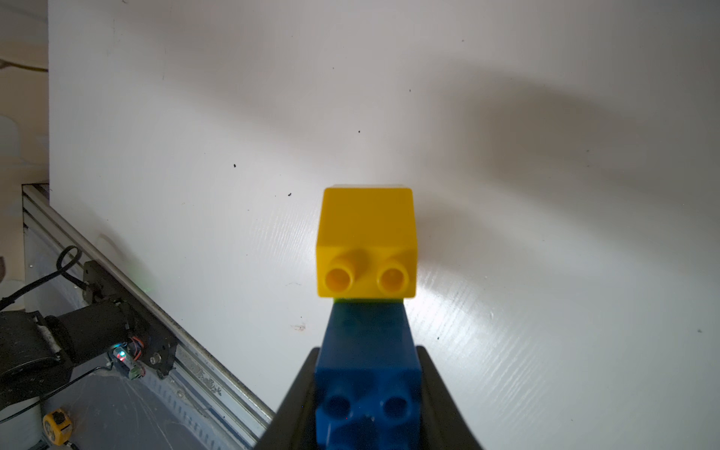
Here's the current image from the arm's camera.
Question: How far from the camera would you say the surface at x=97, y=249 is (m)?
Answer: 0.387 m

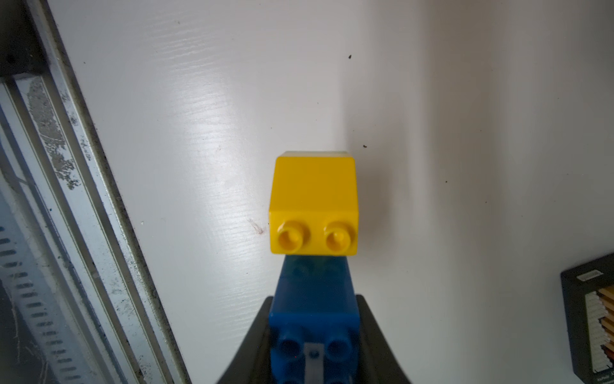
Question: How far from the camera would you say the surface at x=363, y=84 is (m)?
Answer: 0.180 m

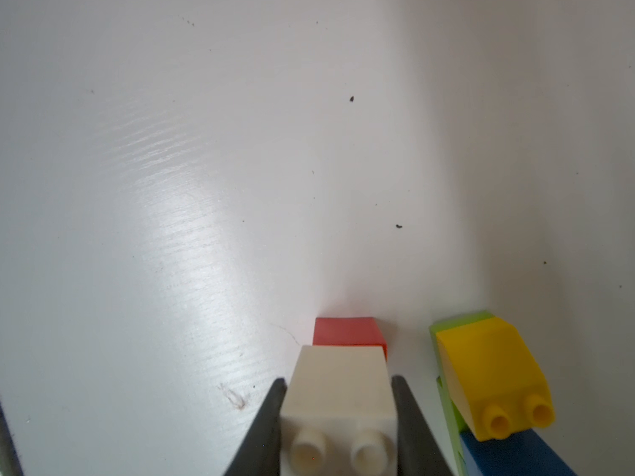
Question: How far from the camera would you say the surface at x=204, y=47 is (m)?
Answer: 0.152 m

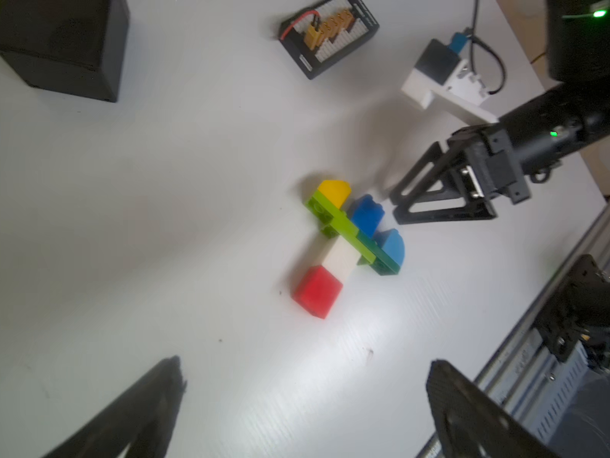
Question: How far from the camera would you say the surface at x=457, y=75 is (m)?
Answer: 0.230 m

